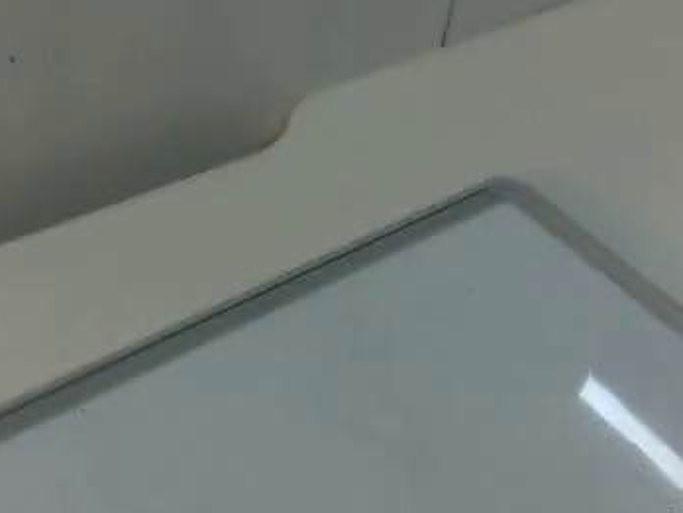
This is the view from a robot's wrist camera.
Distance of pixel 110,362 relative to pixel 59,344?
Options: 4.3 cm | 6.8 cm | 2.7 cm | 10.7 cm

2.7 cm

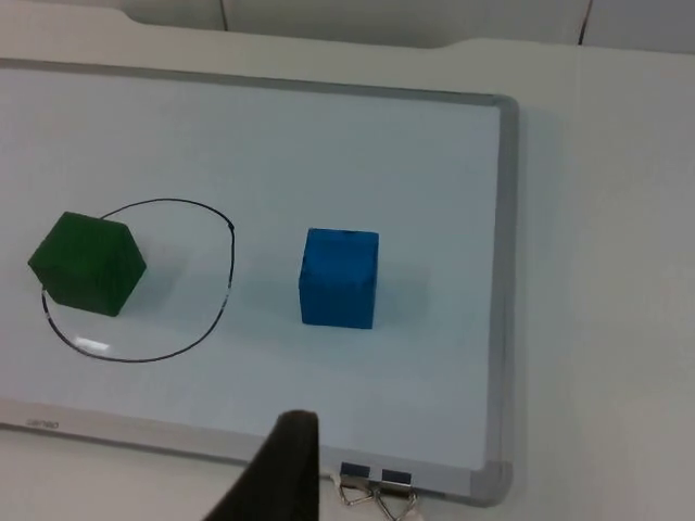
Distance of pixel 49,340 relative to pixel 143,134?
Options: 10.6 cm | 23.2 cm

23.2 cm

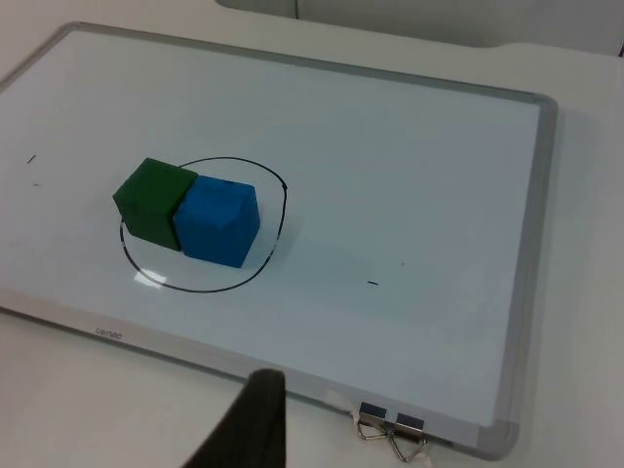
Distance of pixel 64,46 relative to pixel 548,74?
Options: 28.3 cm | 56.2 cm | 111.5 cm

56.2 cm

